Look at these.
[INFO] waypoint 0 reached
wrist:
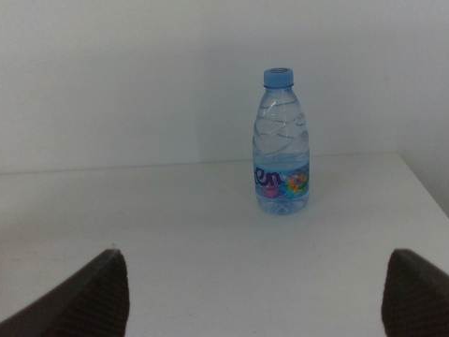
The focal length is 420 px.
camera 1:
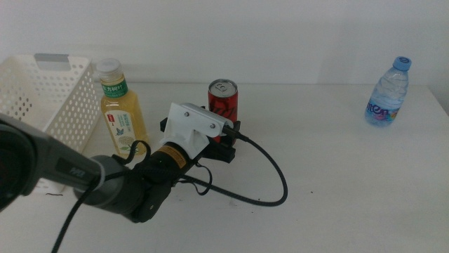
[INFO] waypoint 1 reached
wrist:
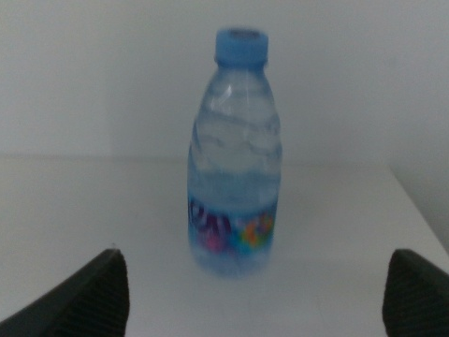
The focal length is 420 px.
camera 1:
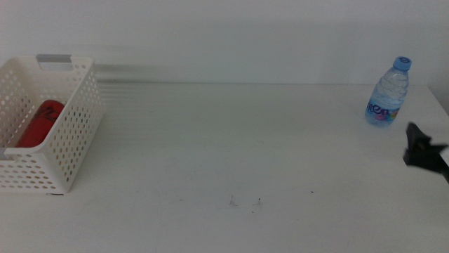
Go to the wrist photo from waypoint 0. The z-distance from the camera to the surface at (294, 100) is 46.4 cm.
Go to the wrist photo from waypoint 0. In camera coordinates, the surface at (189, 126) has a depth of 63.5 cm.
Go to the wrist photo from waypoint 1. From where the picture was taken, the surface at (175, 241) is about 34.9 cm away.
